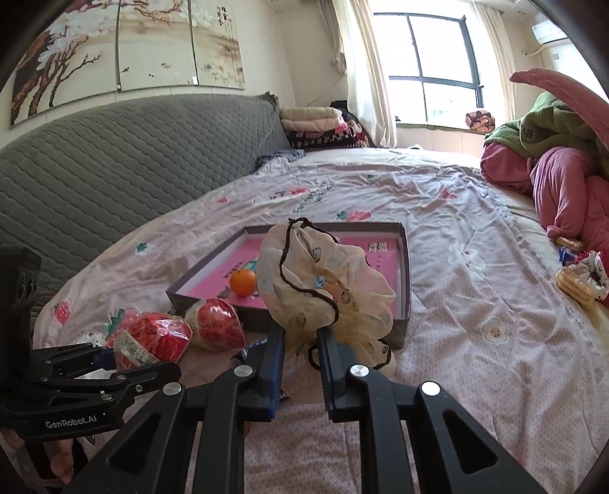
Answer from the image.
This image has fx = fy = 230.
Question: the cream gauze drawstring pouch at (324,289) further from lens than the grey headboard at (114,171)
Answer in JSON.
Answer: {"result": false}

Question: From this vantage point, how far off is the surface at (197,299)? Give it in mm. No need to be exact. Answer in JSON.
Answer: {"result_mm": 257}

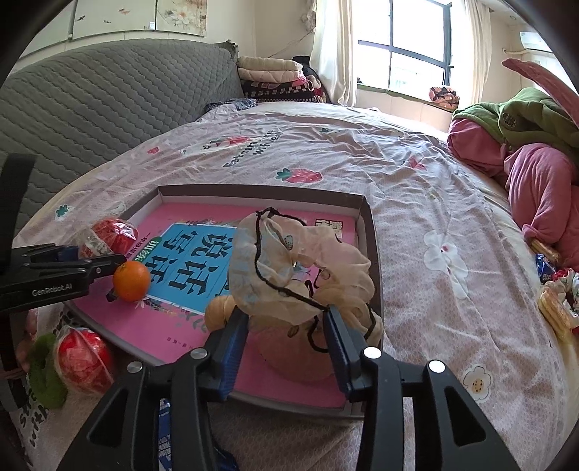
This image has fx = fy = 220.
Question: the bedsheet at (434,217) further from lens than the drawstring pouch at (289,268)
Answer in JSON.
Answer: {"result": true}

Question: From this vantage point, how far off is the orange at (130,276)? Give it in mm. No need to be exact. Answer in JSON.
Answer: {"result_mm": 156}

